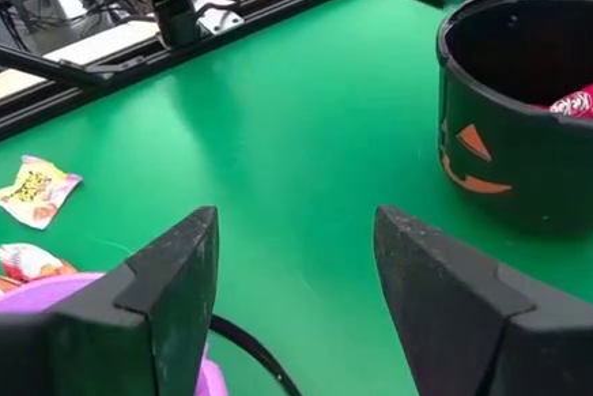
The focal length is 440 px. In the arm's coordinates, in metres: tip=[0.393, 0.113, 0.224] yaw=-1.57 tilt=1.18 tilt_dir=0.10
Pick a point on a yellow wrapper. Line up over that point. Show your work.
Yellow wrapper: at (34, 188)
Where the gripper would land: below the picture
Offset right in the picture ≈ -0.305 m
Offset up in the picture ≈ 0.248 m
Picture right, in the arm's axes = (cos(yaw), sin(yaw)) = (cos(-1.57), sin(-1.57)) = (0.001, -1.000)
Picture up, in the arm's axes = (-sin(yaw), cos(yaw)) = (1.000, 0.001)
Move = offset right · picture right + offset up · picture up = -0.305 · (0.001, -1.000) + 0.248 · (1.000, 0.001) = (0.248, 0.305) m
Goal = tip + move = (0.393, 0.113) + (0.248, 0.305) = (0.641, 0.418) m
Length of the move = √(0.248² + 0.305²) = 0.393 m
Lined up before the move (within 0.02 m)? 0.393 ≥ 0.02, so no
